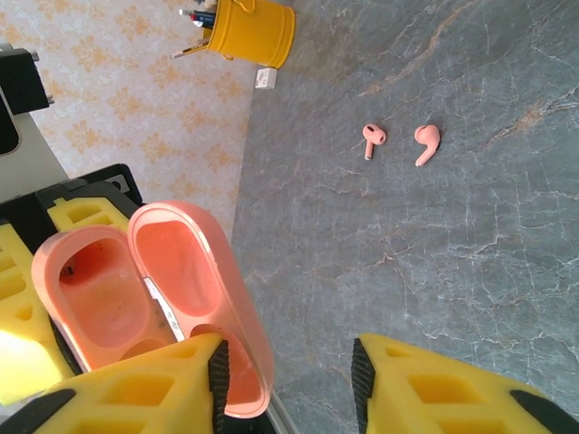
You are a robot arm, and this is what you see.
Relative to the open lid at (196, 272), how far back does the surface at (24, 85) sit? Give it in metres. Just the number.
Answer:
0.05
Pick the farther one: the surface at (335, 248) or the surface at (59, 292).
Answer:
surface at (335, 248)
Camera distance of the surface at (564, 57)? Give it in metres. Just the number.
Answer:
0.20
